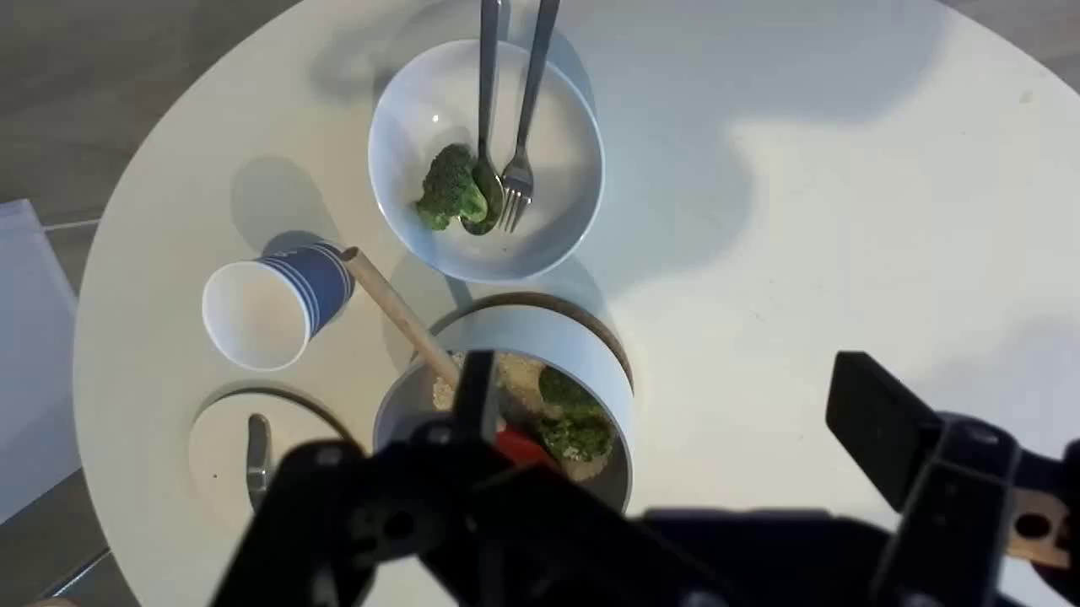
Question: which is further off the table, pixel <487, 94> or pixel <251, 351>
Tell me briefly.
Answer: Of pixel <487, 94> and pixel <251, 351>, pixel <251, 351> is higher.

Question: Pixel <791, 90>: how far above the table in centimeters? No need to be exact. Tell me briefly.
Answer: Pixel <791, 90> is 0 cm above the table.

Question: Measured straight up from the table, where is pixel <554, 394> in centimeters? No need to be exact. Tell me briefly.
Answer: Pixel <554, 394> is 3 cm above the table.

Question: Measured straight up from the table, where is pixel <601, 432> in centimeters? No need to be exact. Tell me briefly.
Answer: Pixel <601, 432> is 3 cm above the table.

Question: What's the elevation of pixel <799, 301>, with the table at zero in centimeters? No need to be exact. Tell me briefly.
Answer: Relative to the table, the height of pixel <799, 301> is 0 cm.

